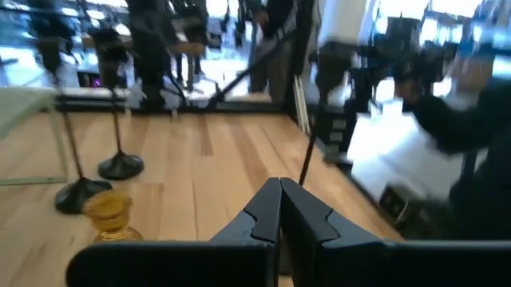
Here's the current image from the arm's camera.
Q1. my fingertips and the mid-table amber holder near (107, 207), less than 300 millimetres apart?
A. Yes
B. No
A1. A

